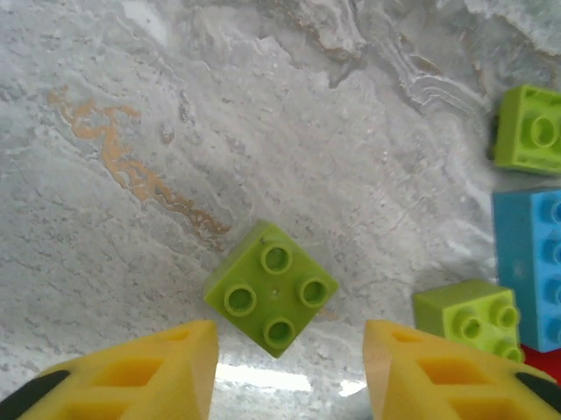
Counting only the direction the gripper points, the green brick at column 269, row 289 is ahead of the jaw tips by 19 millimetres.
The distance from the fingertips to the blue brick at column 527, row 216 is 107 millimetres.
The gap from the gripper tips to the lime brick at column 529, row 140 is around 125 millimetres.
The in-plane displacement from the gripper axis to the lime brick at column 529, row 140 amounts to 97 millimetres to the right and 38 millimetres up.
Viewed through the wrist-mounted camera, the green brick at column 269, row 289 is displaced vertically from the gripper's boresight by 2 millimetres up.
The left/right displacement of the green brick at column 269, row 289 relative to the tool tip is 6 millimetres to the left.
